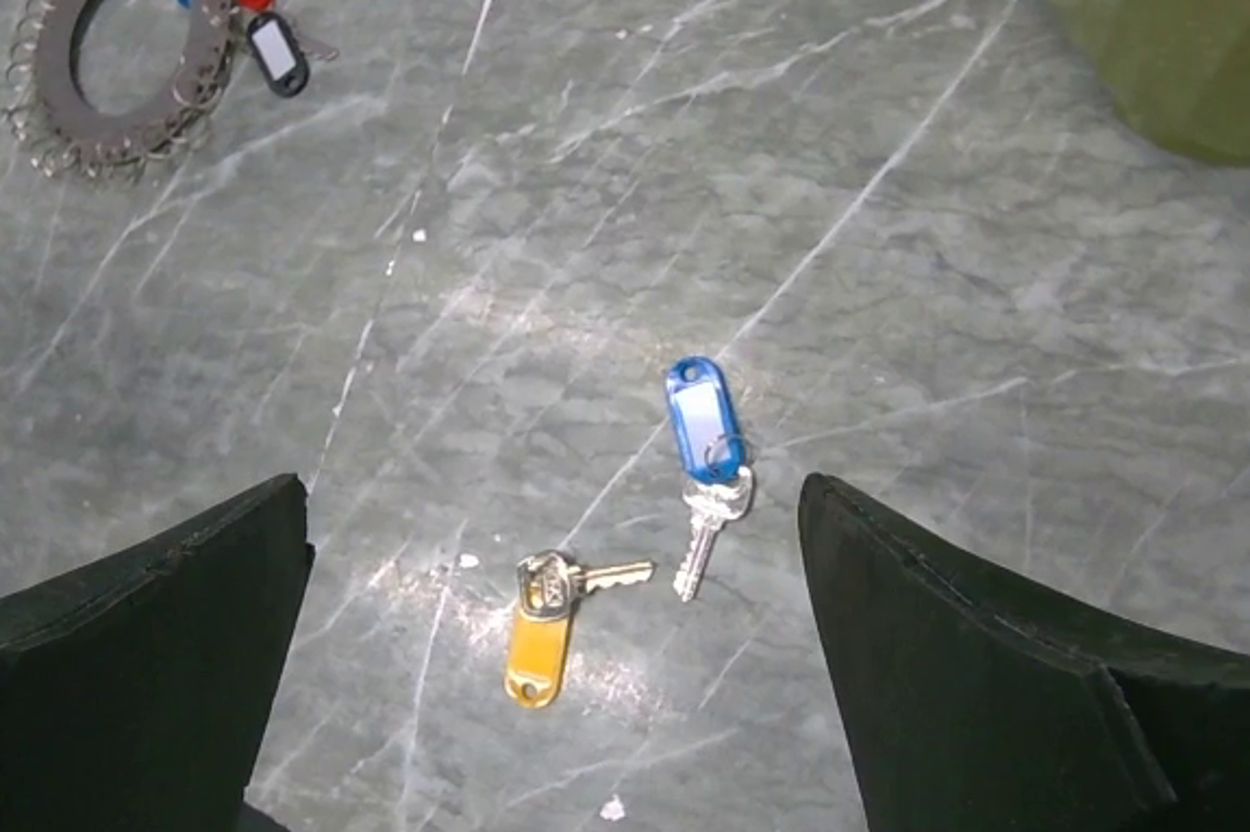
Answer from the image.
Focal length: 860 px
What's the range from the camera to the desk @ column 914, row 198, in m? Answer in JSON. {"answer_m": 0.307}
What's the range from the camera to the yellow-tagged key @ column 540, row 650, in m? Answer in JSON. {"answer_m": 0.325}
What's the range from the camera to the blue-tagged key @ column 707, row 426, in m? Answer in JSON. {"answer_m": 0.316}
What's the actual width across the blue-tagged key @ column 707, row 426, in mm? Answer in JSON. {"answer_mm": 24}
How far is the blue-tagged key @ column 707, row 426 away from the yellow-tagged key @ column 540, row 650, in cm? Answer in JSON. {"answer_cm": 10.6}
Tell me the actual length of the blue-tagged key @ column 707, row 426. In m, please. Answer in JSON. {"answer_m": 0.049}
